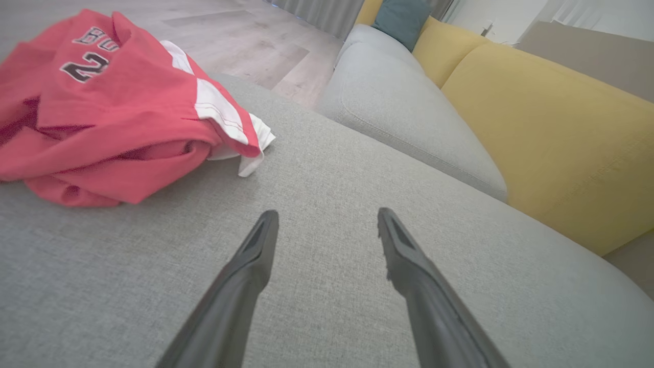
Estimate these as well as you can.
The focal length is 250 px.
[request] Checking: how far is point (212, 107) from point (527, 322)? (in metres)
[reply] 0.35m
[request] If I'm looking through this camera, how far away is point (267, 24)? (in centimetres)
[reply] 220cm
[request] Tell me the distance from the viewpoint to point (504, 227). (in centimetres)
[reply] 37cm
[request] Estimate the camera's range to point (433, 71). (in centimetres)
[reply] 163cm
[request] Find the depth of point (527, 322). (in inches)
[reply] 9in
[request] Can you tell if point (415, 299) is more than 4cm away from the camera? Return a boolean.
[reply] true
